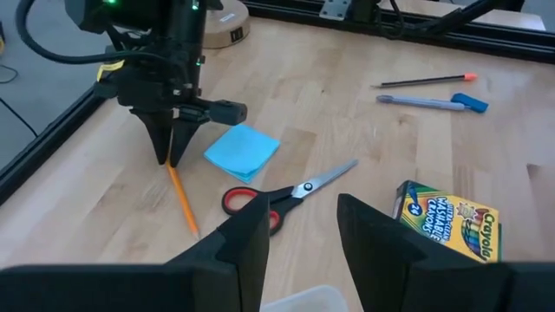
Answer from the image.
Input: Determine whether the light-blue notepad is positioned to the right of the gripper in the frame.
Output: No
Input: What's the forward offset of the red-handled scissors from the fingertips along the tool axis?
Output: 212 mm
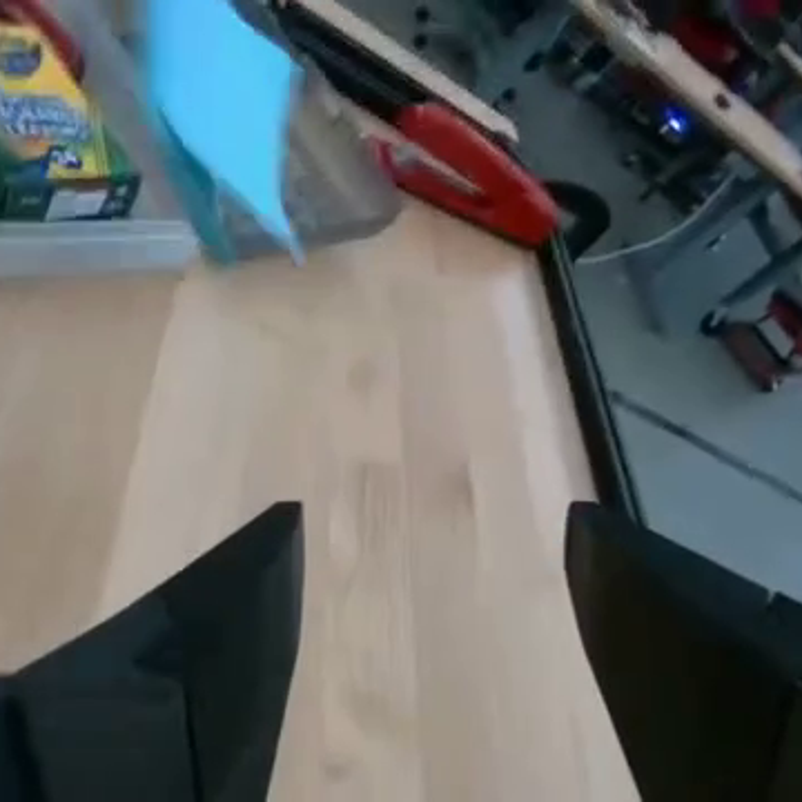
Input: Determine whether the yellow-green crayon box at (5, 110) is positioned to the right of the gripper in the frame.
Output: No
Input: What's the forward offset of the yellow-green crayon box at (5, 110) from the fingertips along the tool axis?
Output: 234 mm
